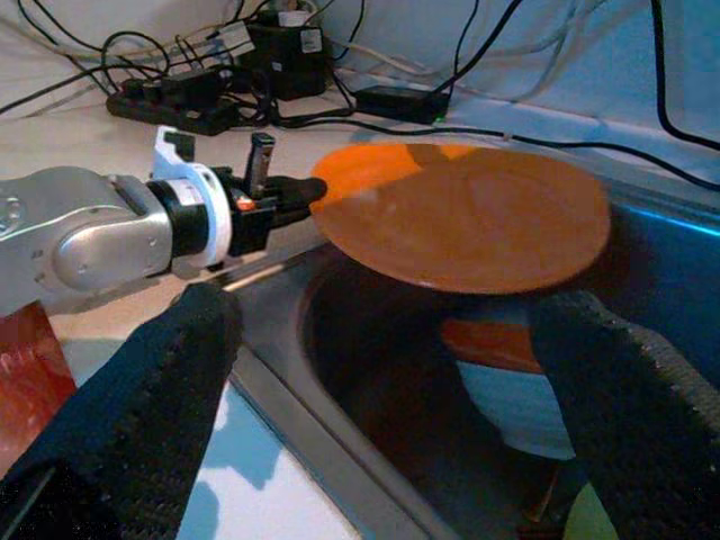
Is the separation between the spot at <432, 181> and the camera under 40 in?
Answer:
yes
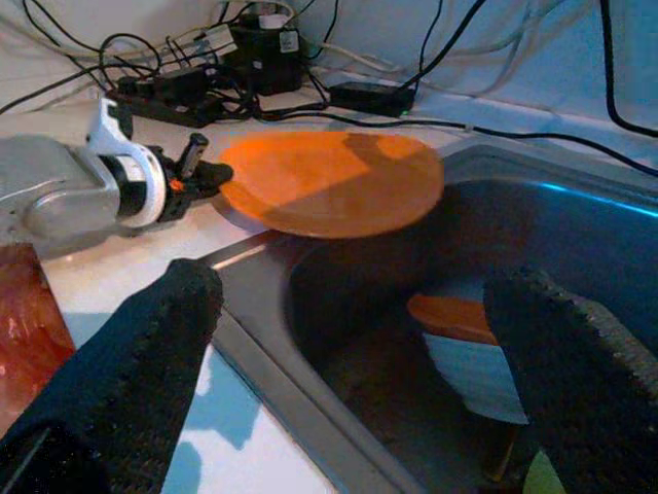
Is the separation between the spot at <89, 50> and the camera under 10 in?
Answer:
no
